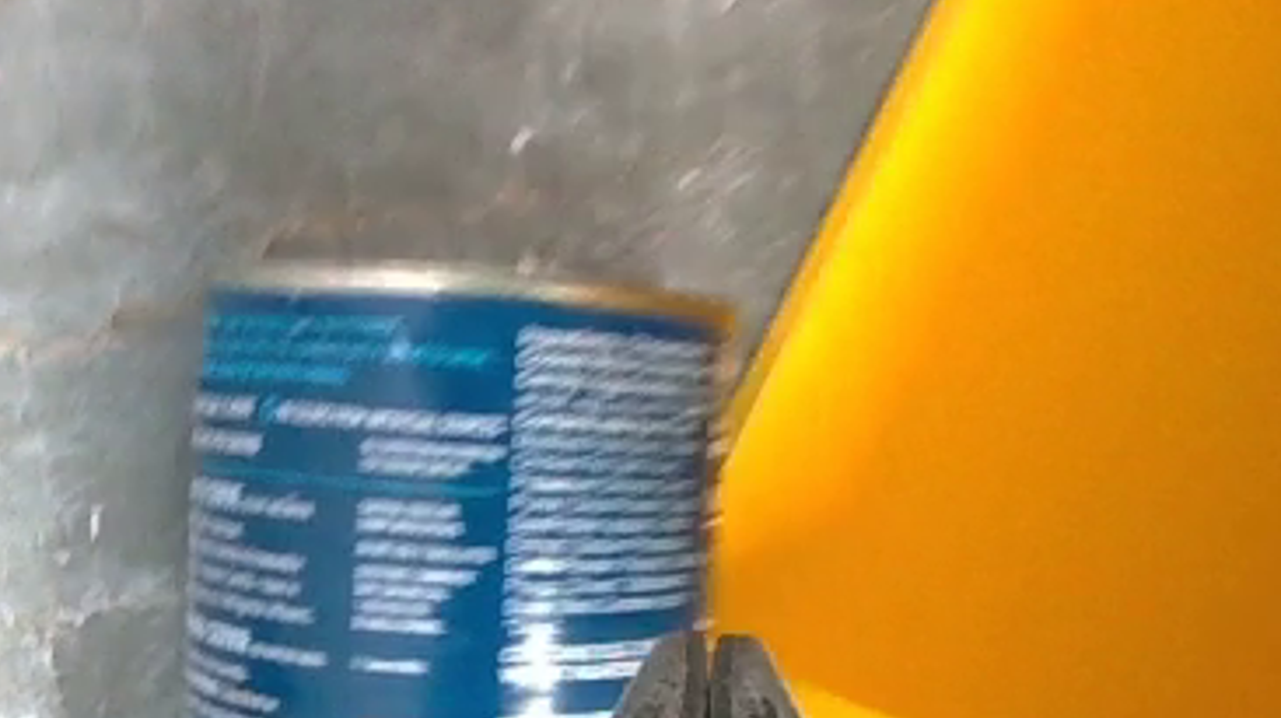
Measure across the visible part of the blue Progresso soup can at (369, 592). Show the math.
True span: about 7.6 cm
Edge pixels: (189, 583), (702, 610)
Apparent span = sqrt((702 - 189)^2 + (610 - 583)^2) = 514 px
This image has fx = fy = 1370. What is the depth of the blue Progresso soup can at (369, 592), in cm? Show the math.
Depth = focal length * true span / apparent span = 1370 * 7.6 / 514 = 20.3 cm
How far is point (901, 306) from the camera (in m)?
0.30
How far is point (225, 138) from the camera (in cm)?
24.3
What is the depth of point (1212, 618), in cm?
34.8
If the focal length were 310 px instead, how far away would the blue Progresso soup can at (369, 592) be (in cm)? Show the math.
Depth = focal length * true span / apparent span = 310 * 7.6 / 514 = 4.6 cm
